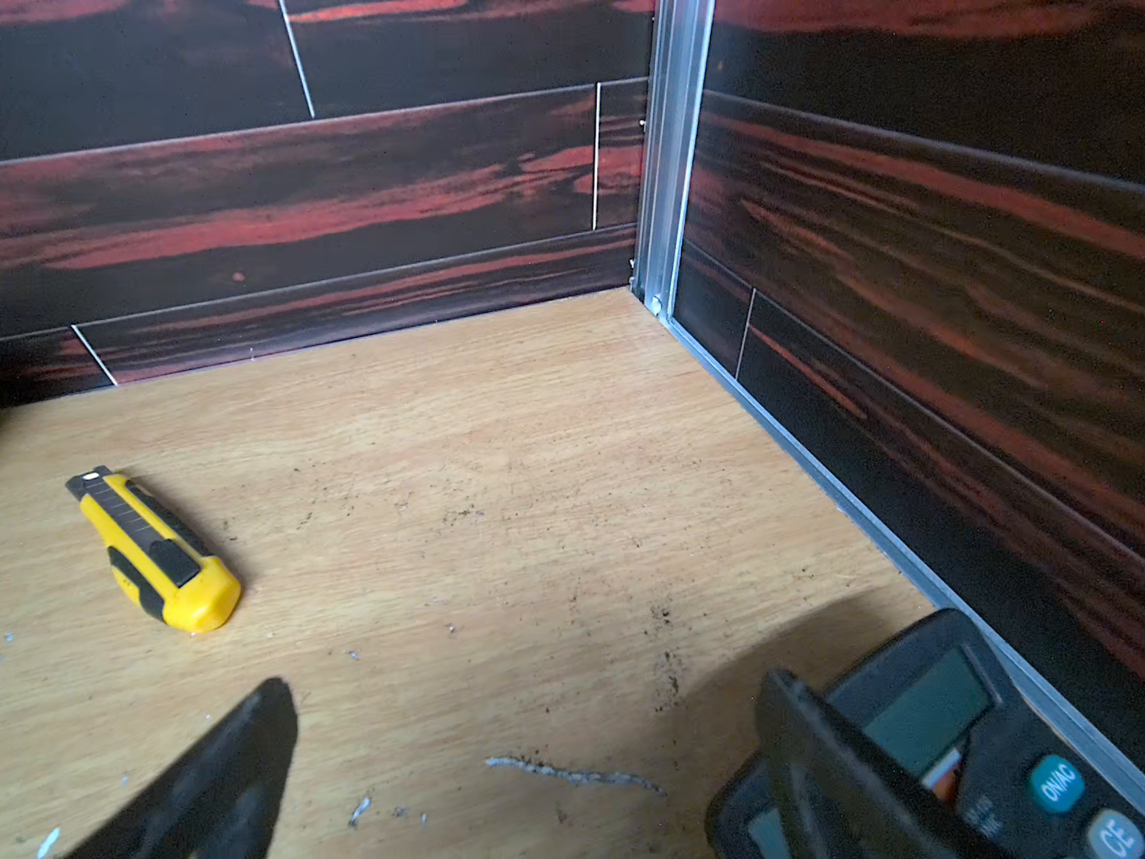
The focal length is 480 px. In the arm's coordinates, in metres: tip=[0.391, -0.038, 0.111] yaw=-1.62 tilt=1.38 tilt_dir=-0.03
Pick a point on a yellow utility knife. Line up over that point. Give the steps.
Yellow utility knife: at (174, 580)
Where the gripper would land: (538, 857)
Offset right in the image ≈ -0.166 m
Offset up in the image ≈ 0.094 m
Image right, in the arm's axes = (cos(yaw), sin(yaw)) = (cos(-1.62), sin(-1.62)) = (-0.049, -0.999)
Image up, in the arm's axes = (-sin(yaw), cos(yaw)) = (0.999, -0.049)
Move = offset right × image right + offset up × image up = -0.166 × (-0.049, -0.999) + 0.094 × (0.999, -0.049) = (0.102, 0.161) m
Goal = tip + move = (0.391, -0.038) + (0.102, 0.161) = (0.493, 0.123) m
Distance to move = √(0.102² + 0.161²) = 0.191 m
Lined up to begin with (within 0.02 m)? 0.191 ≥ 0.02, so no
